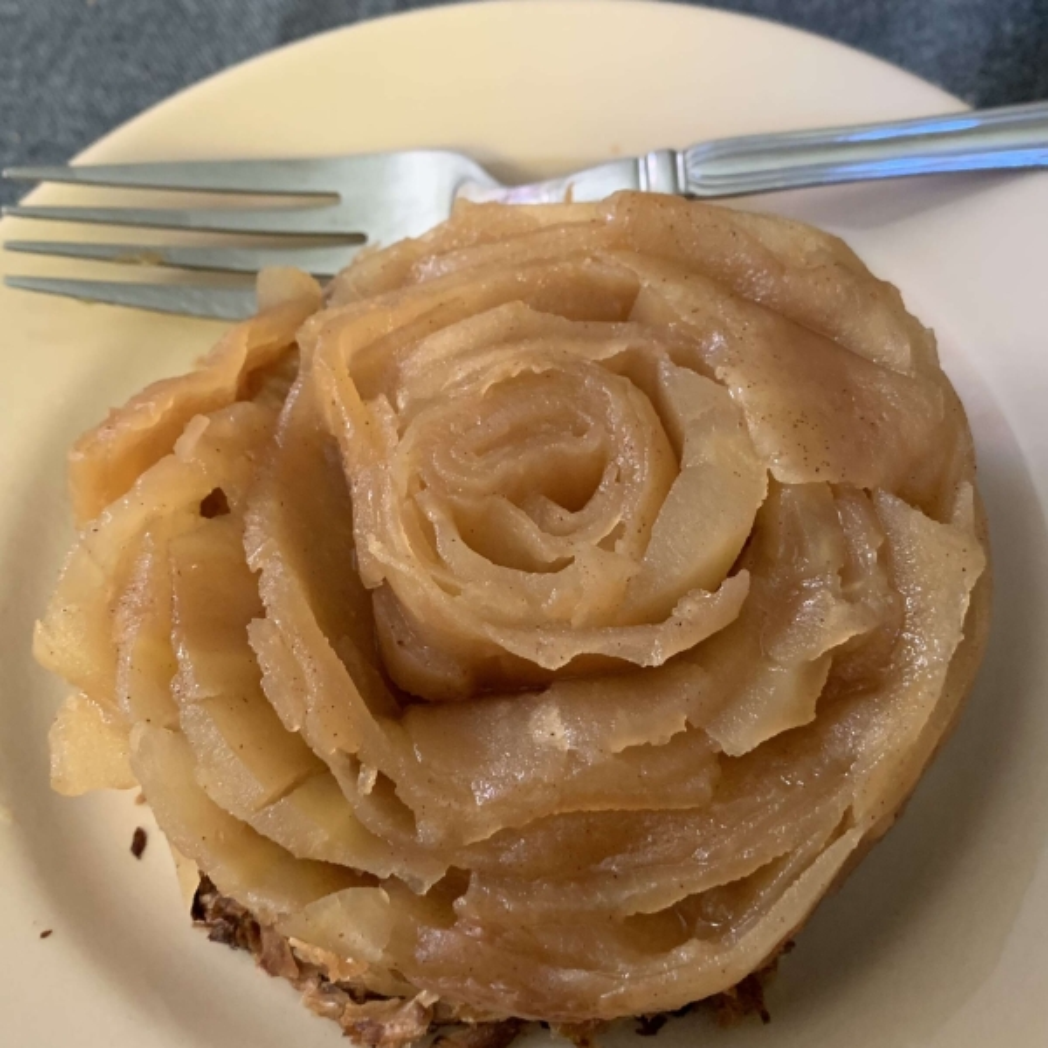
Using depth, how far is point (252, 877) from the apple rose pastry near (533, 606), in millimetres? 51 millimetres
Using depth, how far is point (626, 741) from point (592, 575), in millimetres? 21 millimetres
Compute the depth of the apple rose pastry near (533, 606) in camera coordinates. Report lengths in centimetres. 20.9 centimetres
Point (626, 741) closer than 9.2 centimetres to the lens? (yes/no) no
